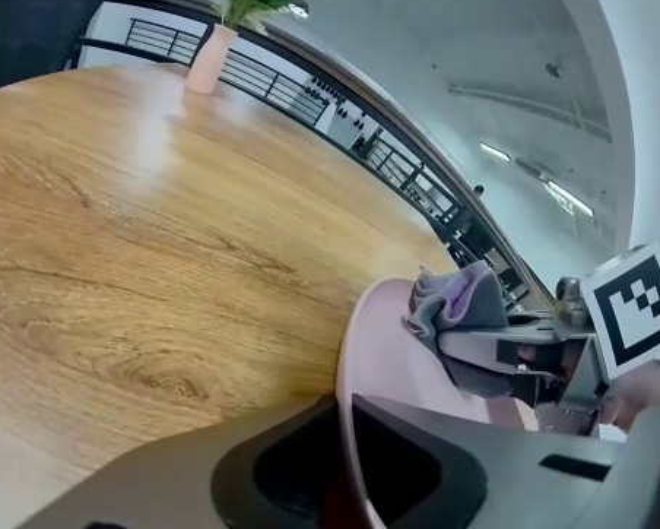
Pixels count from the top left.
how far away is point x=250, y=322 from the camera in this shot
~11.7 centimeters
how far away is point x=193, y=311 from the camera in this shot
~10.1 centimeters
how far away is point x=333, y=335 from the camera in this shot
~14.7 centimeters
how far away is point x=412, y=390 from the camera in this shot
~14.0 centimeters
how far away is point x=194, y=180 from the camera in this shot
~16.8 centimeters
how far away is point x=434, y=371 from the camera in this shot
~16.1 centimeters
